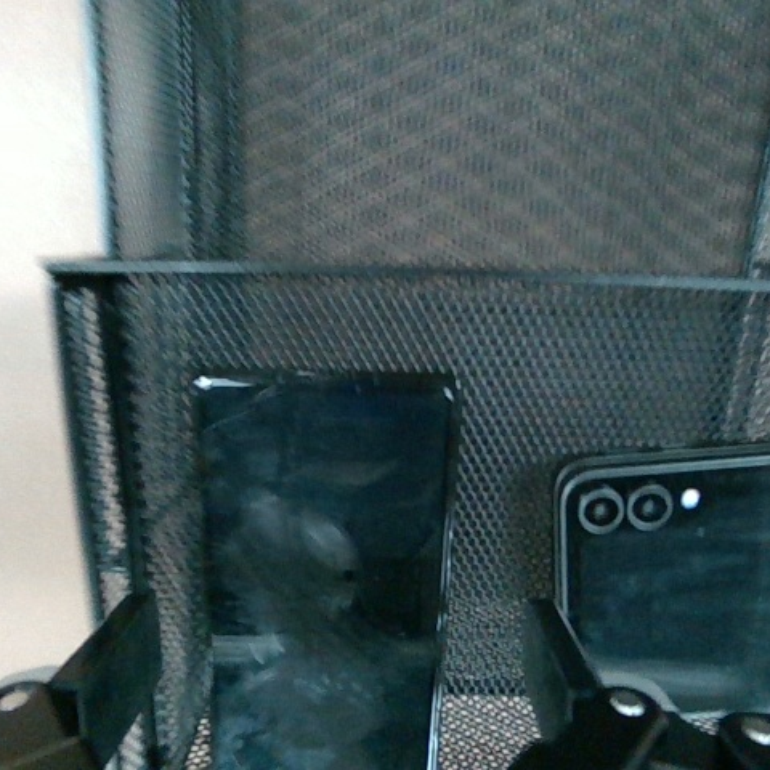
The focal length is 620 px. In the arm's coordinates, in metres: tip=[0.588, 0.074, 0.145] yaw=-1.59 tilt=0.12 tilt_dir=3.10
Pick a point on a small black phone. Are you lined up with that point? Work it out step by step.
Small black phone: at (685, 560)
Spot straight below the gripper: (351, 581)
Offset right in the picture ≈ 0.092 m
Offset up in the picture ≈ 0.010 m
Picture right, in the arm's axes = (cos(yaw), sin(yaw)) = (cos(-1.59), sin(-1.59)) = (-0.019, -1.000)
Picture up, in the arm's axes = (-sin(yaw), cos(yaw)) = (1.000, -0.019)
Move = offset right × picture right + offset up × picture up = 0.092 × (-0.019, -1.000) + 0.010 × (1.000, -0.019) = (0.008, -0.092) m
Goal = tip + move = (0.588, 0.074) + (0.008, -0.092) = (0.596, -0.018) m
Length of the move = √(0.008² + (-0.092)²) = 0.092 m
Lined up (within 0.02 m)? 0.092 ≥ 0.02, so no
